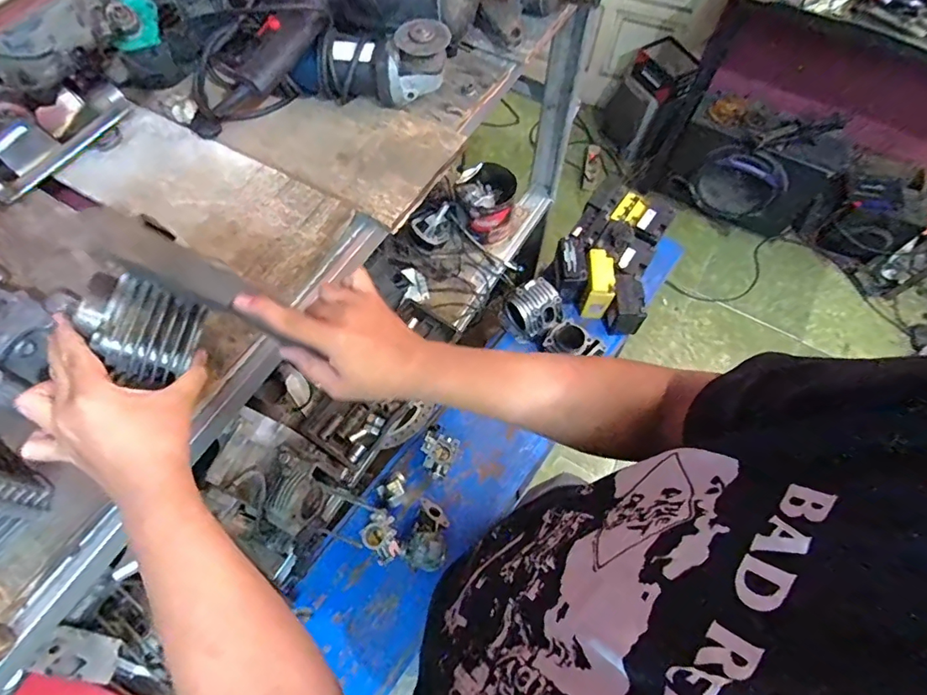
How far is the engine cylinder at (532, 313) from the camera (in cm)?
119.4
